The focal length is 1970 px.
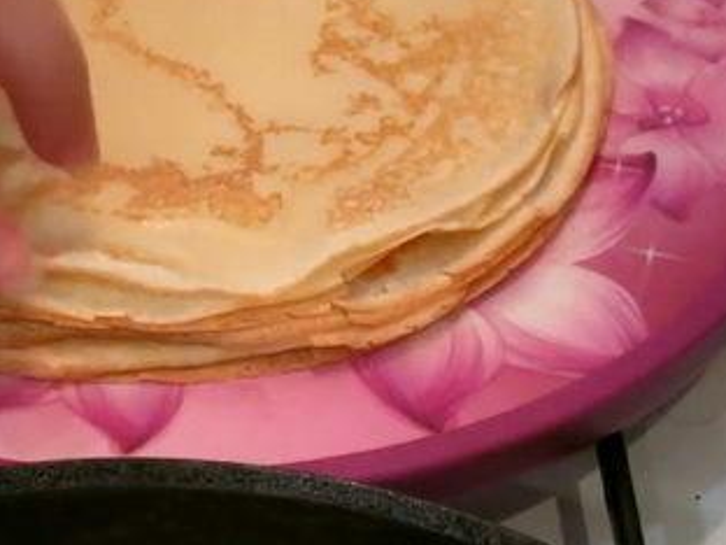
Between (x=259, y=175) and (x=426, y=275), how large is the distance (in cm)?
7

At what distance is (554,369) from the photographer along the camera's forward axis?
0.65 meters

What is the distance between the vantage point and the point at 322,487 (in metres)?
0.49

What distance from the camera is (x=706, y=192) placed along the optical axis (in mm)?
721

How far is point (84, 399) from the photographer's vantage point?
632 millimetres

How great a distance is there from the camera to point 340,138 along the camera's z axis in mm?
702

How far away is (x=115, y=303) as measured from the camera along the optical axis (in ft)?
2.09

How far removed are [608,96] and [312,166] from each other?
131 mm

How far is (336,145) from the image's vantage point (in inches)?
27.5

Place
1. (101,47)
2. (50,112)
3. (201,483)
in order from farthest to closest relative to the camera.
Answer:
1. (101,47)
2. (50,112)
3. (201,483)

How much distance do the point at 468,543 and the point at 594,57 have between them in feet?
1.02

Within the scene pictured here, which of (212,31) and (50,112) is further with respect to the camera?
(212,31)

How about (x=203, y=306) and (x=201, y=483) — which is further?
(x=203, y=306)

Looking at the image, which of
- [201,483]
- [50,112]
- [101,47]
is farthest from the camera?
[101,47]

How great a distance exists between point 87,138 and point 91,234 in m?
0.04

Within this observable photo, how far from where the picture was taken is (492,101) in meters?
0.72

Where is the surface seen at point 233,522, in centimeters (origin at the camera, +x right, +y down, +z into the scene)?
(-3, 6, 50)

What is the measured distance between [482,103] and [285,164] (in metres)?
0.08

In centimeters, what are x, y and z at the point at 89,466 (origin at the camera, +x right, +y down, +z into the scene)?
(-7, 5, 49)

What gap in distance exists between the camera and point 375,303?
2.14 ft

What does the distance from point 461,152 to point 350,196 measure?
0.16 feet

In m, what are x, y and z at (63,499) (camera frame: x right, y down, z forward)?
(-0.08, 0.06, 0.49)

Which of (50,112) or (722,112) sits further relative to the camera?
(722,112)
